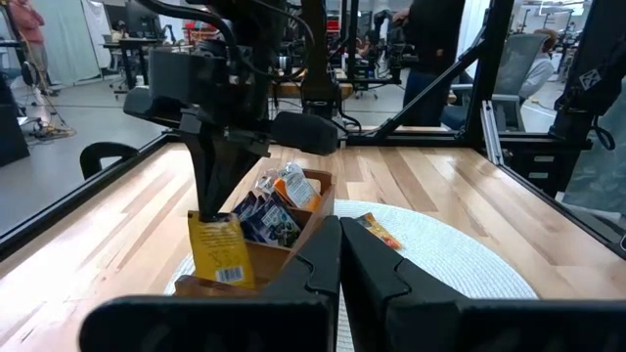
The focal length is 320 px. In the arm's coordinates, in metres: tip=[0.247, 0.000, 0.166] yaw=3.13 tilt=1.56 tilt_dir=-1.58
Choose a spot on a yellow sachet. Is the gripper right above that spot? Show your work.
Yellow sachet: pixel (216, 236)
Where the gripper would land: below the image
Error right in the image ≈ -0.097 m
Error up in the image ≈ 0.144 m
Image right, in the arm's axes = (cos(yaw), sin(yaw)) = (cos(3.13), sin(3.13)) = (-1.000, 0.012)
Image up, in the arm's axes = (-sin(yaw), cos(yaw)) = (-0.012, -1.000)
Move = error right · image right + error up · image up = -0.097 · (-1.000, 0.012) + 0.144 · (-0.012, -1.000) = (0.095, -0.145) m
Goal = tip + move = (0.247, 0.000) + (0.095, -0.145) = (0.342, -0.145) m
Distance to move = √(0.095² + (-0.145)²) = 0.173 m
Lined up (within 0.02 m)? 0.173 ≥ 0.02, so no
